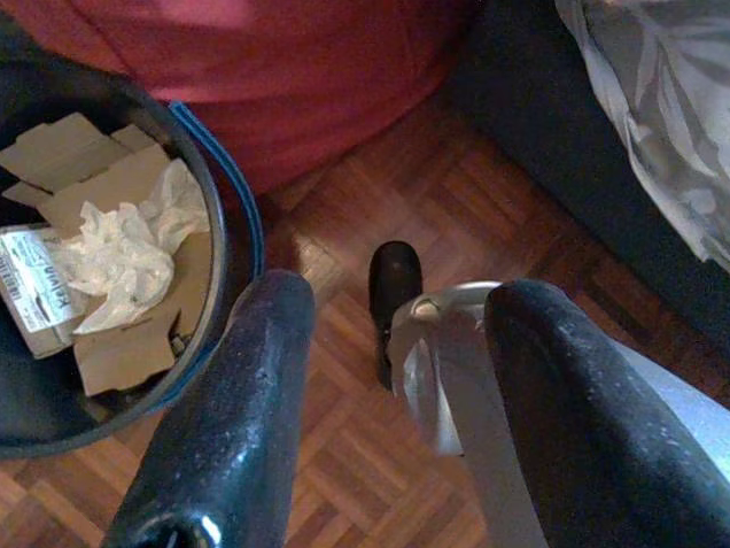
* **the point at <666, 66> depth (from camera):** 34.9 cm
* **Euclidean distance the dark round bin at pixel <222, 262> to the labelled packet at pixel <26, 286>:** 26.6 cm
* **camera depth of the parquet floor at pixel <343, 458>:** 63.2 cm
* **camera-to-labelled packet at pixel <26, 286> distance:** 46.4 cm
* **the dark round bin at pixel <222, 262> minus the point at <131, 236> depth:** -13.4 cm
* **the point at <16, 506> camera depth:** 62.1 cm
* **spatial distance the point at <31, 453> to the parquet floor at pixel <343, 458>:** 38.3 cm
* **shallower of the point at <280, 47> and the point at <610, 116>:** the point at <280, 47>
